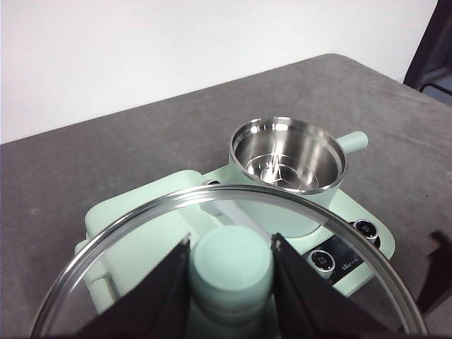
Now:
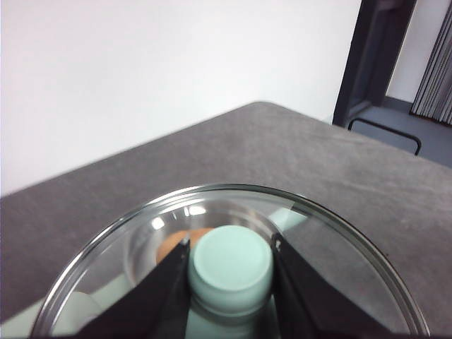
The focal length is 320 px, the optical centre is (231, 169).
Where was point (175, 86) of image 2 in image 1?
[259, 32]
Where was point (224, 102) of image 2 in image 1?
[299, 52]
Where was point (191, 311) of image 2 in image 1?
moved
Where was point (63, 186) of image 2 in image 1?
[166, 108]
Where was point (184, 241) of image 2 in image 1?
on the gripper
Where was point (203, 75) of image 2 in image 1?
[285, 24]
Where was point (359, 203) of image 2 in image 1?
[411, 154]
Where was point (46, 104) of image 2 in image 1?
[160, 39]
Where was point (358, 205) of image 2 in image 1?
[410, 155]
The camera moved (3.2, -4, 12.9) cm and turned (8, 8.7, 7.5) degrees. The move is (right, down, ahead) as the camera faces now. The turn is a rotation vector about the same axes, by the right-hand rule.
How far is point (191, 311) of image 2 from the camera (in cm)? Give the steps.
Same point in image 1: it moved, so can't triangulate
Depth by eye: about 10.7 cm
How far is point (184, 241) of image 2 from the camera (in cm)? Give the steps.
Same point in image 1: it moves with the camera, so can't triangulate
Depth by eye: about 11.5 cm
